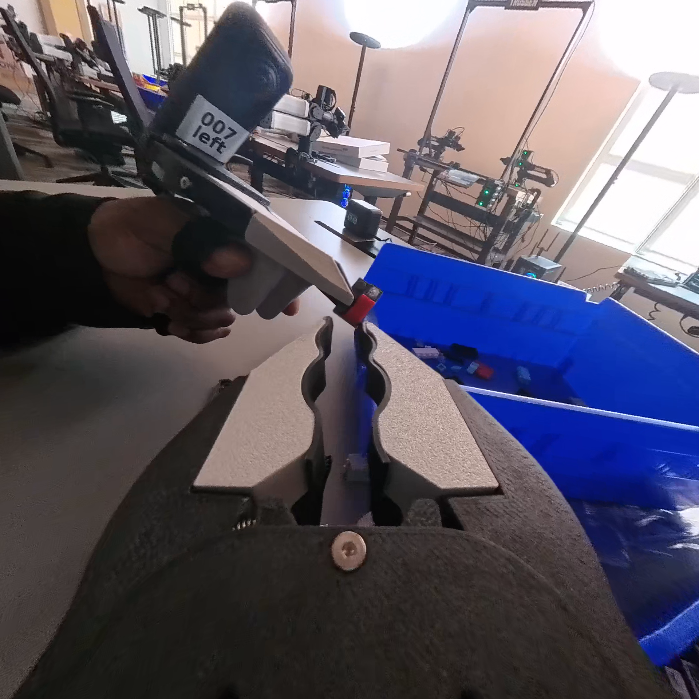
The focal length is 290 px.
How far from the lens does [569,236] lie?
3026 mm

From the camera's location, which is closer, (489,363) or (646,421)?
(646,421)

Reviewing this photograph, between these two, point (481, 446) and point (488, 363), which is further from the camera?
point (488, 363)

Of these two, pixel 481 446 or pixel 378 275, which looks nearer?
pixel 481 446

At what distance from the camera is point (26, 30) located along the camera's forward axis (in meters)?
2.485

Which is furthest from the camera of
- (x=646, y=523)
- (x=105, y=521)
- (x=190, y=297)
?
(x=646, y=523)

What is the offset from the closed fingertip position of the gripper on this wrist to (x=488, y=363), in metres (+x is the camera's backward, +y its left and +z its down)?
(-0.207, -0.172, 0.031)

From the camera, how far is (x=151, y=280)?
0.648ft

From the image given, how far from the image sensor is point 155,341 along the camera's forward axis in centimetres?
25.8

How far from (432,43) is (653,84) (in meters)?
2.267

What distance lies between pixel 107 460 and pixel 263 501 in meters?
0.170

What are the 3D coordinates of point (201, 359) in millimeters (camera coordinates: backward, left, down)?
(-253, 127, 9)

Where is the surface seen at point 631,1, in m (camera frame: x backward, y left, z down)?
(-2.393, -2.297, -2.838)

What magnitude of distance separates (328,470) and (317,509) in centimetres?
2.7

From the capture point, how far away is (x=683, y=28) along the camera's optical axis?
2.280 metres

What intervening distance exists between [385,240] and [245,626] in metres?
0.637

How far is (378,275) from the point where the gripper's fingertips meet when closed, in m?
0.182

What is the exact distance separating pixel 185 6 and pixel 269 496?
290.09 inches

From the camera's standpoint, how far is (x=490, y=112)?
3166 millimetres

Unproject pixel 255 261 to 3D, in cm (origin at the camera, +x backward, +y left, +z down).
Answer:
(-16.5, 5.3, -5.0)

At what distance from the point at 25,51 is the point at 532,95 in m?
4.088

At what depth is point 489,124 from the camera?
10.508 ft

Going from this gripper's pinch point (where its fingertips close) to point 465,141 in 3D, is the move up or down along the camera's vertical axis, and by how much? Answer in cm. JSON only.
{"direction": "up", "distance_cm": 238.0}

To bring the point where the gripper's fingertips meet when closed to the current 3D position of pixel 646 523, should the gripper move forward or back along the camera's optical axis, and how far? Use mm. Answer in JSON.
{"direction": "forward", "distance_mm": 72}

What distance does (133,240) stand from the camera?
18.2cm

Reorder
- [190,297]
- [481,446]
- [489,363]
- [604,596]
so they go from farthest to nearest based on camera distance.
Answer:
[489,363] → [190,297] → [481,446] → [604,596]

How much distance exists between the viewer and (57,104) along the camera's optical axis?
85.86 inches
